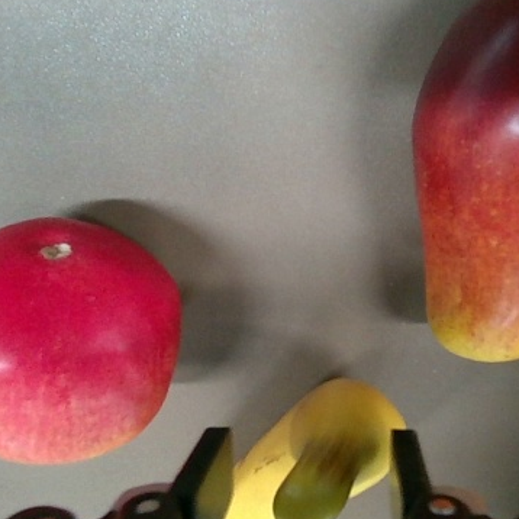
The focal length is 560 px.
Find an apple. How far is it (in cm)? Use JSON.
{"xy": [54, 335], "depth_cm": 15.5}
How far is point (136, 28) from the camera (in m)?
0.182
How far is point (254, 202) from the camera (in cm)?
20.4
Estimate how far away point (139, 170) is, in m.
0.202
